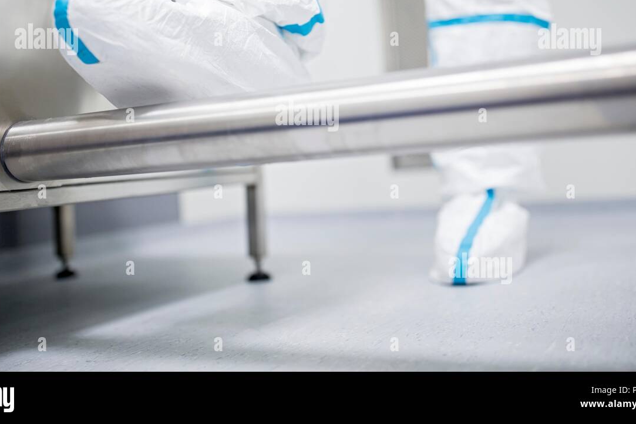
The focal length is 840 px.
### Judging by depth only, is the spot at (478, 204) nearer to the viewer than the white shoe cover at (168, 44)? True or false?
False.

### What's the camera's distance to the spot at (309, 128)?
0.873 m.

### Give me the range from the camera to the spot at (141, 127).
0.943 m.

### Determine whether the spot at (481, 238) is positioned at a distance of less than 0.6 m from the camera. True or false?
False.

